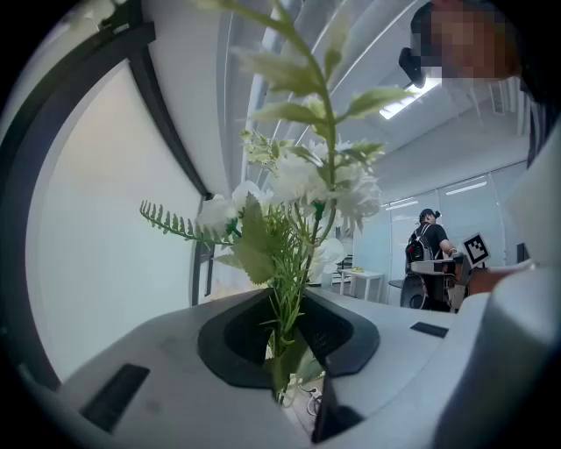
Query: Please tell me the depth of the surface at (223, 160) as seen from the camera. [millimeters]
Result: approximately 893 millimeters
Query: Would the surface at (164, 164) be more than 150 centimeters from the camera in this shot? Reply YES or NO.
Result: NO
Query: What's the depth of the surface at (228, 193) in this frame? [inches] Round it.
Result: approximately 60 inches
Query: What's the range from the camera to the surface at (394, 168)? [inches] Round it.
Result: approximately 89 inches
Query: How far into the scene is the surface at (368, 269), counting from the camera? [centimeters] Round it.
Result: approximately 269 centimeters
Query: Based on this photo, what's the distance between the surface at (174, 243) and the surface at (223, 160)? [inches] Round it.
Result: approximately 32 inches
